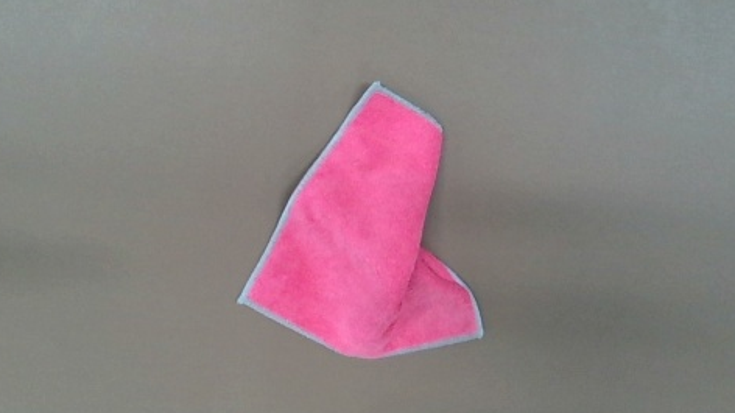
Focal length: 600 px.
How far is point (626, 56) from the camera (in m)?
0.487
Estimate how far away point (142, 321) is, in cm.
54.1
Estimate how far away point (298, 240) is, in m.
0.518
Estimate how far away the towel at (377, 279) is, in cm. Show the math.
Physical size: about 18.7 cm
Edge pixels: (341, 352), (438, 162)
Apparent size = sqrt((438 - 341)^2 + (352 - 162)^2) = 213 px
Depth = focal length * physical size / apparent size = 600 * 18.7 / 213 = 52.7 cm
